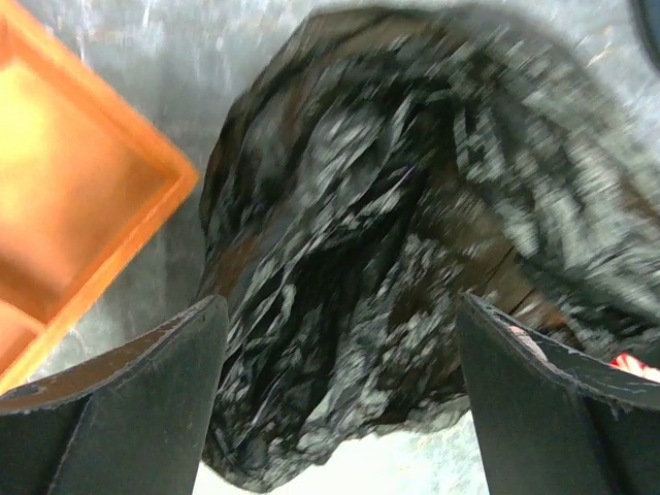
- what is distance of the spot at pixel (497, 196) to the camera
Give it in cm. Reply in plain English.
- Measured from the camera, the spot at pixel (497, 196) is 17.7cm away.
- Depth reading at the spot at pixel (48, 334)? Give it in cm. Reply in plain English.
- The spot at pixel (48, 334) has a depth from the camera of 17.2cm.
- closer to camera: the spot at pixel (488, 451) or the spot at pixel (242, 393)? Reply in plain English.
- Of the spot at pixel (488, 451) and the spot at pixel (242, 393), the lower depth value goes to the spot at pixel (488, 451).
- Quick one: depth of the spot at pixel (300, 136)? Give it in cm. Reply in plain English.
- The spot at pixel (300, 136) sits 16.8cm from the camera.
- What's the camera depth reading for the spot at pixel (274, 261)? Give it in cm. Reply in plain English.
- The spot at pixel (274, 261) has a depth from the camera of 16.8cm.
